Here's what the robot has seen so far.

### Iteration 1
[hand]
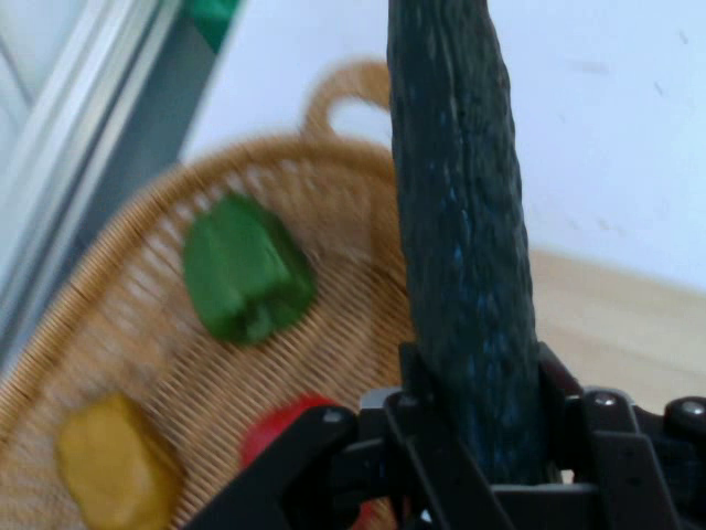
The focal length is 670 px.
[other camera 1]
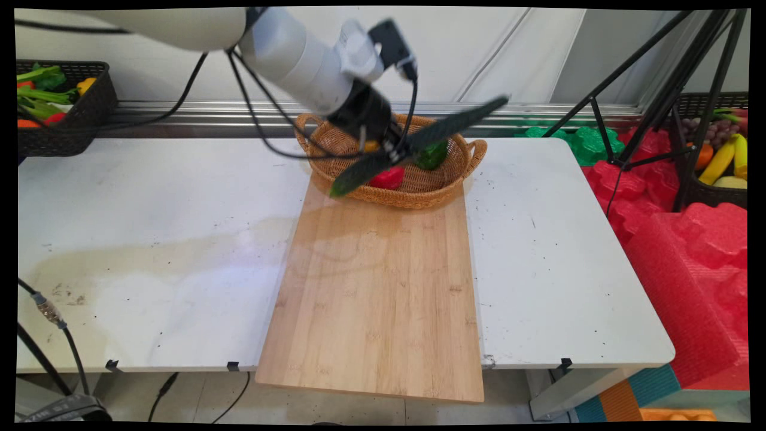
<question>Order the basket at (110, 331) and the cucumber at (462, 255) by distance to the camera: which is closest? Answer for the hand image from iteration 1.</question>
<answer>The cucumber.</answer>
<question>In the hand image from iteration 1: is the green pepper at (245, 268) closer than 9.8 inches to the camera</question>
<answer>No.</answer>

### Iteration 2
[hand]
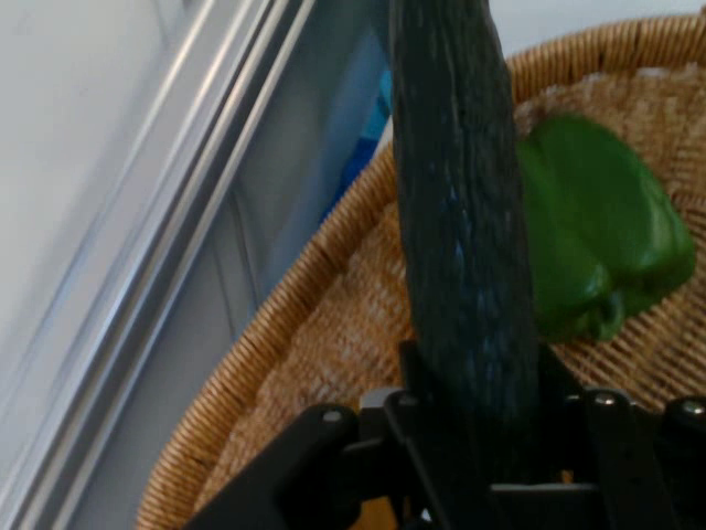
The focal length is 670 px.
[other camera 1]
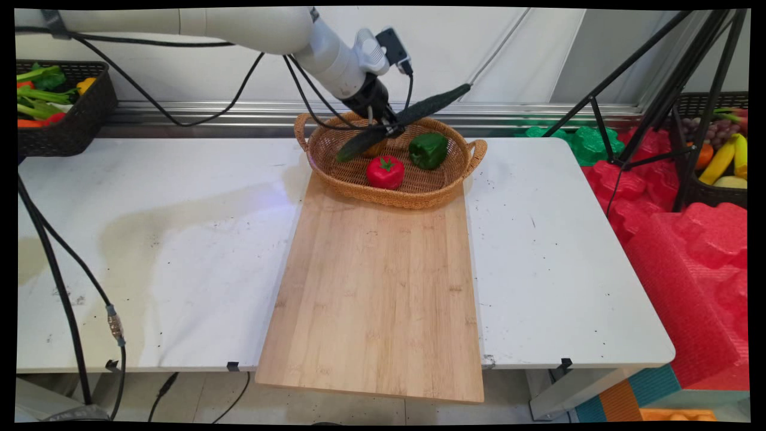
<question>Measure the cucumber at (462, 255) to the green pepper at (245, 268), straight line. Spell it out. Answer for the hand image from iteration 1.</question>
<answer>Ten inches.</answer>
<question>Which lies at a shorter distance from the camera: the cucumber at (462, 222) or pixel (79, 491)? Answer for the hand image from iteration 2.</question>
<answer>The cucumber at (462, 222).</answer>
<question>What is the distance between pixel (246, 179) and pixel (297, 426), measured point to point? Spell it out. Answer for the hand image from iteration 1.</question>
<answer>Twelve inches.</answer>
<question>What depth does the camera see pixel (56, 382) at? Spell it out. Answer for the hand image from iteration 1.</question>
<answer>Sixteen inches.</answer>
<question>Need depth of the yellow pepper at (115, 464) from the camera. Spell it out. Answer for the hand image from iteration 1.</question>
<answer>Fifteen inches.</answer>
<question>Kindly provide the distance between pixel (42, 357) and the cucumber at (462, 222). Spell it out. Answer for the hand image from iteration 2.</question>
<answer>Fourteen inches.</answer>
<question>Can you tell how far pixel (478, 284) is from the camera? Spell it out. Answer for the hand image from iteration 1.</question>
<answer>Six inches.</answer>
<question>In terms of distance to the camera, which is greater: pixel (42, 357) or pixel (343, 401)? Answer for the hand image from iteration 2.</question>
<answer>Pixel (42, 357).</answer>
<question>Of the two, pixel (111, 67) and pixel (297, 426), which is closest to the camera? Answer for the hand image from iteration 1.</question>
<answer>Pixel (297, 426).</answer>
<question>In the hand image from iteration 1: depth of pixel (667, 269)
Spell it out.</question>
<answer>Sixteen inches.</answer>
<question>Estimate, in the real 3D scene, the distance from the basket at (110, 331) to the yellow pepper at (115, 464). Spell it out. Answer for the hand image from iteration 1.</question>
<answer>Three inches.</answer>
